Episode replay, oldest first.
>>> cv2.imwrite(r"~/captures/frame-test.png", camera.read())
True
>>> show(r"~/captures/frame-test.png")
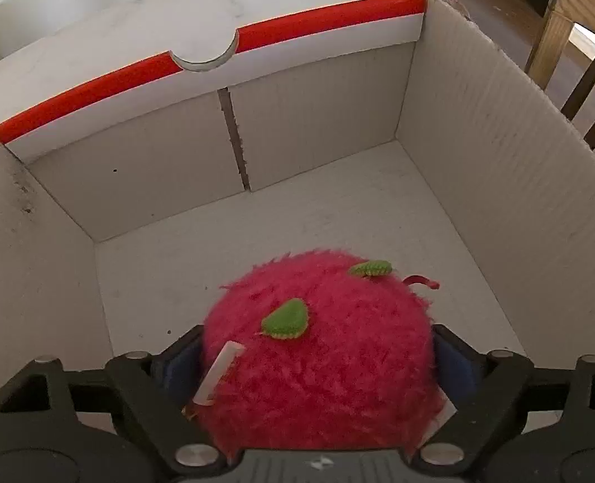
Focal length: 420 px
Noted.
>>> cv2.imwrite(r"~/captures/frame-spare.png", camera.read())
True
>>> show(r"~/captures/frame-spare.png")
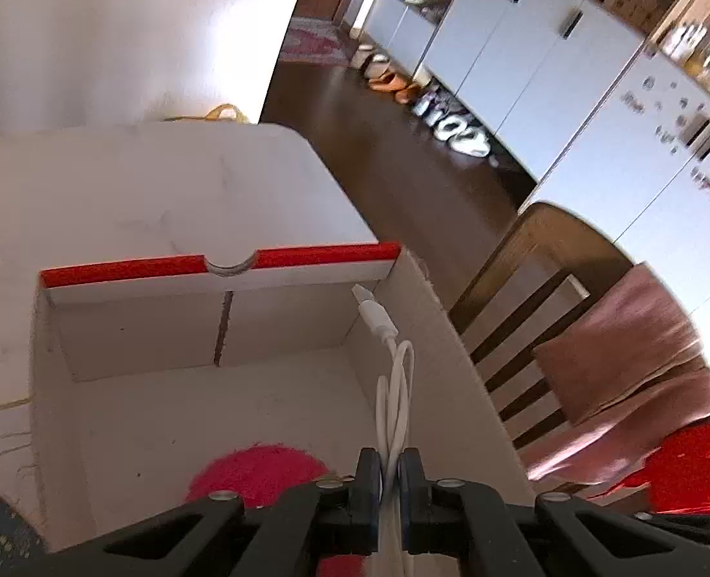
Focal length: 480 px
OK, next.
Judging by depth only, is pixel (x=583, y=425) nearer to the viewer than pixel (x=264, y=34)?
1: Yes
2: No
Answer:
1
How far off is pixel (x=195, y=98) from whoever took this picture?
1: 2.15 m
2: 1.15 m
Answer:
2
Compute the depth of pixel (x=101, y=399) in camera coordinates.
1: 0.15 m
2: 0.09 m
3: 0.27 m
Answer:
3
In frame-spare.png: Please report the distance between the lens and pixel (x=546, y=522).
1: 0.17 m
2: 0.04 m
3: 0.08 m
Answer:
3
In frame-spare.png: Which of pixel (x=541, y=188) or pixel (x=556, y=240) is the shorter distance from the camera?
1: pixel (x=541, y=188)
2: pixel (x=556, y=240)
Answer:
2
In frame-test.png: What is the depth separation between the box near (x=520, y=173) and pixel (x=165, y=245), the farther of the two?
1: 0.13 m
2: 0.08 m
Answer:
2
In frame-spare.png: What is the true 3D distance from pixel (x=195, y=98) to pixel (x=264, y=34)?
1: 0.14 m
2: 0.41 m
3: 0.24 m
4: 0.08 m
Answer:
3
